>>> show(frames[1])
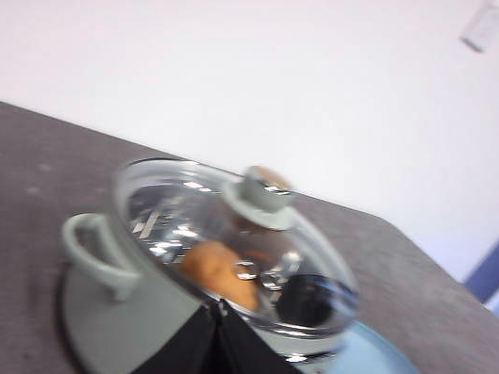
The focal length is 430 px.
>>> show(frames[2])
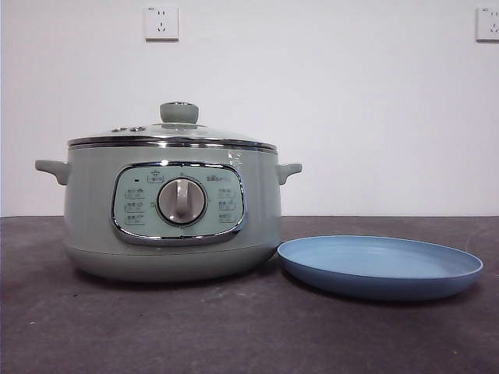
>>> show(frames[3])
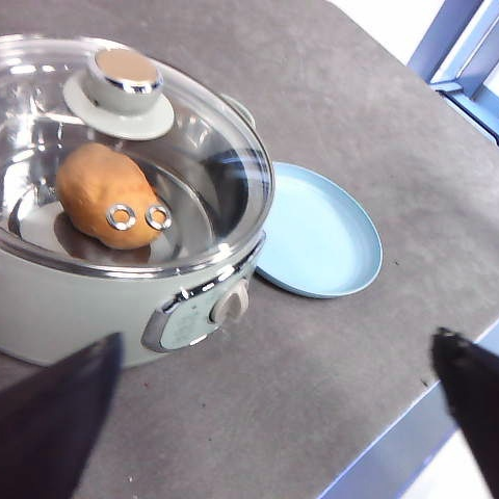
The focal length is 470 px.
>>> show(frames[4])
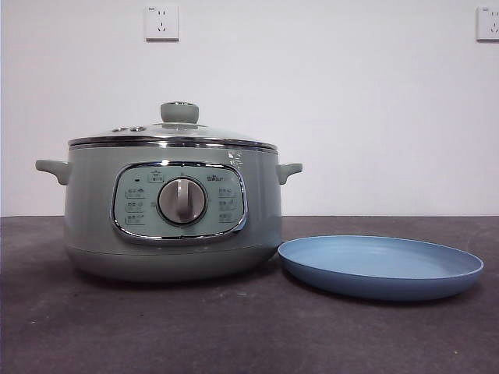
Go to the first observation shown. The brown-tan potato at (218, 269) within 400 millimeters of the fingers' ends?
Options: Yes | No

Yes

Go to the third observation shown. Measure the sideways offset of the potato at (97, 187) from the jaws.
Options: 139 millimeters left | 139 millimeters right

139 millimeters left

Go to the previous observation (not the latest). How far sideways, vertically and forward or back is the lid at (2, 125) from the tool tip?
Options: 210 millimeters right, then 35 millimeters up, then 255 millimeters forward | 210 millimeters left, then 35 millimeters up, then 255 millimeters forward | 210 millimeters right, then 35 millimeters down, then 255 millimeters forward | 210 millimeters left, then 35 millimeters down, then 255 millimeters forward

210 millimeters left, then 35 millimeters up, then 255 millimeters forward

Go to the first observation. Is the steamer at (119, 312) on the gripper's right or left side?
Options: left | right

left

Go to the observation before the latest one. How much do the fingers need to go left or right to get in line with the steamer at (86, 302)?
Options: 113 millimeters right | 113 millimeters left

113 millimeters left

